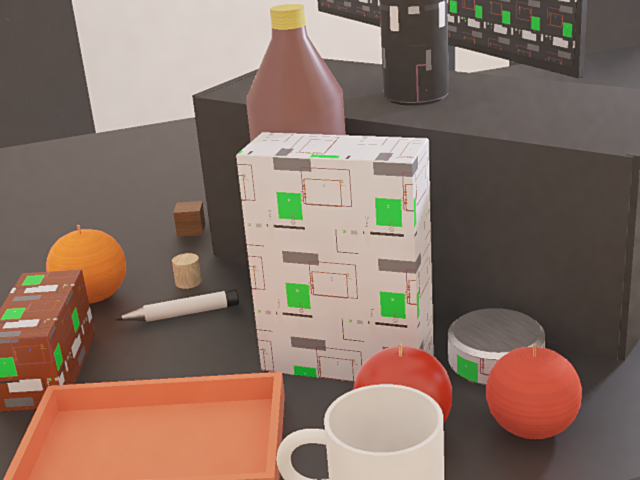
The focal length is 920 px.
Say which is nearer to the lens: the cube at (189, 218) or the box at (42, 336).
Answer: Pretty sure it's the box.
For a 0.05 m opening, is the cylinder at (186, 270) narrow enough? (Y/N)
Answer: Y
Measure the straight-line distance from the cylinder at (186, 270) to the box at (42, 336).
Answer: Somewhere around 0.239 m.
